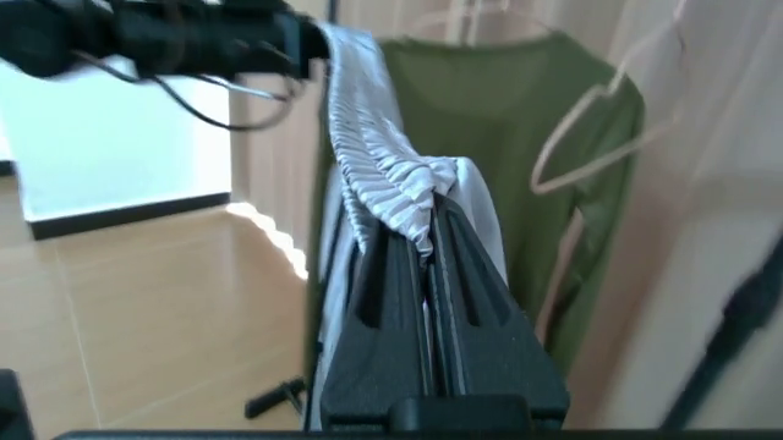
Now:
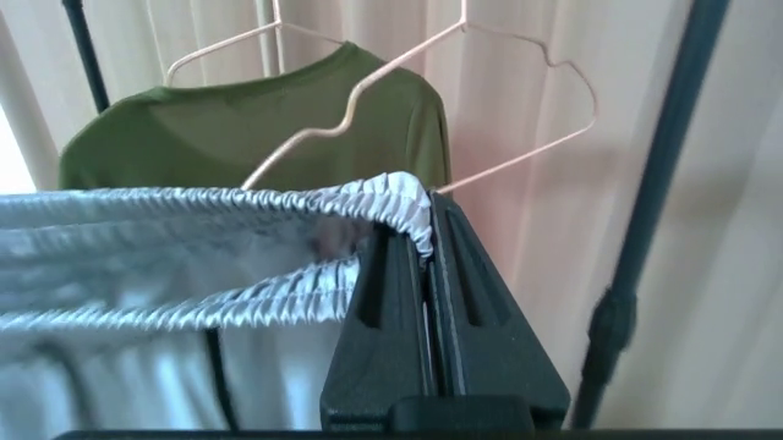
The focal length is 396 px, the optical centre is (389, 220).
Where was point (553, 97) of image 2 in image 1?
[738, 112]
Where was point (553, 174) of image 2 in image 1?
[716, 188]
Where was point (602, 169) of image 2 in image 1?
[775, 192]
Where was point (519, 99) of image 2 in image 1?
[699, 109]
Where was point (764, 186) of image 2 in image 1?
out of view
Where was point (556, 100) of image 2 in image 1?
[740, 116]
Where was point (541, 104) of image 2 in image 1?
[722, 117]
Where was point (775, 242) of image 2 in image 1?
out of view
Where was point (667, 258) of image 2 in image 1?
out of view
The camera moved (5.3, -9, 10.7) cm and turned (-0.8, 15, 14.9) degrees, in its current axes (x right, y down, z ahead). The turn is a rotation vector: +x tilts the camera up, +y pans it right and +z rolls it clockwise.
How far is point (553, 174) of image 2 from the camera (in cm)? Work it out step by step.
Same point in image 1: (716, 188)
Lens distortion: small
With the camera's turn undone = (716, 188) rotated by (0.8, -15, -14.9) degrees = (555, 129)
Shift in y = 129 - 174 = -45 px
Pixels from centre = 129 - 220 = -91 px
Depth = (focal length · move down - pixels from centre · move ahead) / shift = (396 · (-9) - (-91) · 10.7) / (-45) = (-3564 - (-973.7)) / (-45) = -2590.3 / (-45) = 57.6 cm
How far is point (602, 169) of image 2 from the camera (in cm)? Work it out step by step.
Same point in image 1: (775, 192)
Lens distortion: small
With the camera's turn undone = (775, 192) rotated by (0.8, -15, -14.9) degrees = (596, 123)
Shift in y = 123 - 169 = -46 px
Pixels from centre = 123 - 220 = -97 px
Depth = (focal length · move down - pixels from centre · move ahead) / shift = (396 · (-9) - (-97) · 10.7) / (-46) = (-3564 - (-1037.9)) / (-46) = -2526.1 / (-46) = 54.9 cm
